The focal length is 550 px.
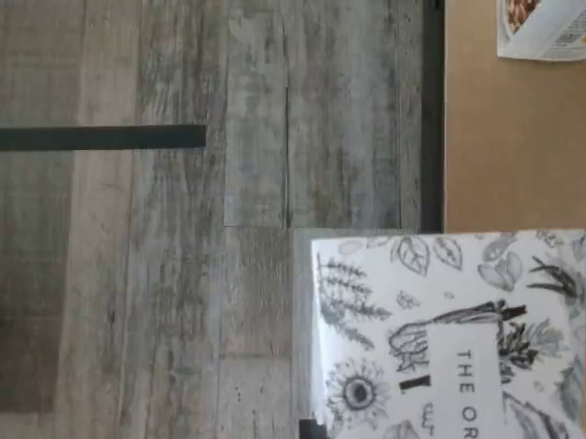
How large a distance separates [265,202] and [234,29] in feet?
0.466

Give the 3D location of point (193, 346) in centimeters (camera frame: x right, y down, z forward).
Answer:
(-7.9, 8.6, 41.0)

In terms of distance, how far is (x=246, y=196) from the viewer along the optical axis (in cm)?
42.4

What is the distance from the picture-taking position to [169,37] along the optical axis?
443mm

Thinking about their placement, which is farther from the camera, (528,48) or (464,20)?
(464,20)

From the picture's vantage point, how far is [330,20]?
0.442 metres

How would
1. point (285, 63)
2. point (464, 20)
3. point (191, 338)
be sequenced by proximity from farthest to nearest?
1. point (285, 63)
2. point (191, 338)
3. point (464, 20)

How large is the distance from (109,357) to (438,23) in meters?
0.339

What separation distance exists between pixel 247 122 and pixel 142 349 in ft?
0.624

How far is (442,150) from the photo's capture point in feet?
1.174

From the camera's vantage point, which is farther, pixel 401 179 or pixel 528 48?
pixel 401 179

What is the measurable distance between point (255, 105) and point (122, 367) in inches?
8.74

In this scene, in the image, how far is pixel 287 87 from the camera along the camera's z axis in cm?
43.5

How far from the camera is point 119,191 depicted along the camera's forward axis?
428mm

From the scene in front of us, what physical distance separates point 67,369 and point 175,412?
0.284 feet

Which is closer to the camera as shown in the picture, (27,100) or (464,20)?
(464,20)

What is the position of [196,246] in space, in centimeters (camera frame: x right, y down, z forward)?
(-7.9, 1.3, 42.0)

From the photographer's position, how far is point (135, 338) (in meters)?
0.412

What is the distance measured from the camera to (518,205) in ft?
1.133

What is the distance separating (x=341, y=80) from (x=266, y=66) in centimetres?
6.0

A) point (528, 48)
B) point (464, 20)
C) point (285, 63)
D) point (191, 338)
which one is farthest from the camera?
point (285, 63)

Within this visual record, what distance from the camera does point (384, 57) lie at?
0.437m

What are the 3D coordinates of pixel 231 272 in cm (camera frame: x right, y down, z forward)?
(-5.3, 3.2, 41.6)
